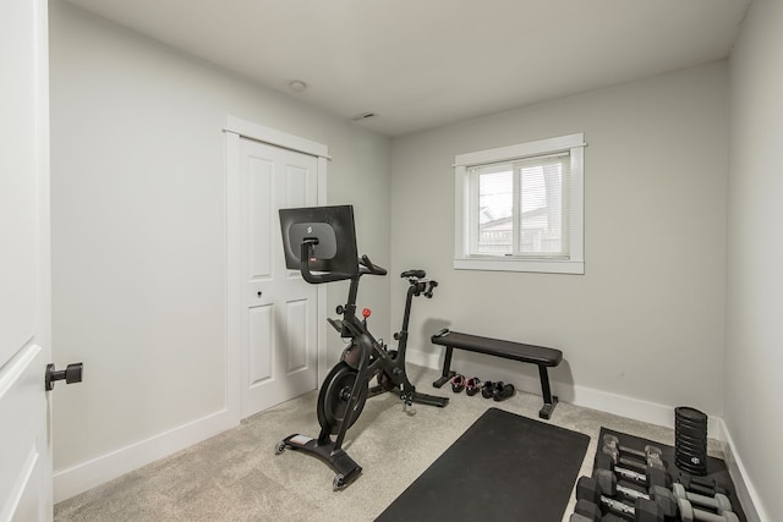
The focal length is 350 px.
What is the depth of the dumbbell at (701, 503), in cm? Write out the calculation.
Edge pixels: (672, 484), (738, 521)
Actual size ≈ 37.0 cm
Apparent size = sqrt((738 - 672)^2 + (521 - 484)^2) = 76 px
Depth = focal length * actual size / apparent size = 350 * 37.0 / 76 = 170.4 cm
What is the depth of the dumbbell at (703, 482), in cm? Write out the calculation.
Edge pixels: (676, 479), (730, 492)
Actual size ≈ 28.7 cm
Apparent size = sqrt((730 - 676)^2 + (492 - 479)^2) = 56 px
Depth = focal length * actual size / apparent size = 350 * 28.7 / 56 = 179.4 cm
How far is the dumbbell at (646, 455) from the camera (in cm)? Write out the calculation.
Edge pixels: (602, 447), (664, 463)
Actual size ≈ 39.3 cm
Apparent size = sqrt((664 - 602)^2 + (463 - 447)^2) = 64 px
Depth = focal length * actual size / apparent size = 350 * 39.3 / 64 = 214.9 cm
